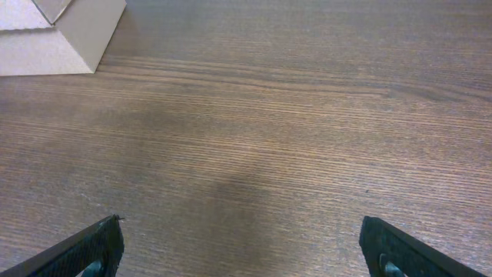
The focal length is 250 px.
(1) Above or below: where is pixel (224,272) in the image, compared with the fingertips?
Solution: Pixel (224,272) appears below the fingertips in the image.
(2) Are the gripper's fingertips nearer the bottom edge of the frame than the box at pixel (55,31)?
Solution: Yes.
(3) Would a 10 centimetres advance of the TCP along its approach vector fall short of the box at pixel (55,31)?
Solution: yes
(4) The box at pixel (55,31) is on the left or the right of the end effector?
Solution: Measured against the claw, the box at pixel (55,31) lies left.
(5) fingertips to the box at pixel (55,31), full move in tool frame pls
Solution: Measured from the fingertips in gripper coordinates, the box at pixel (55,31) lies 17.7 centimetres to the left, 6.6 centimetres up and 17.7 centimetres forward.
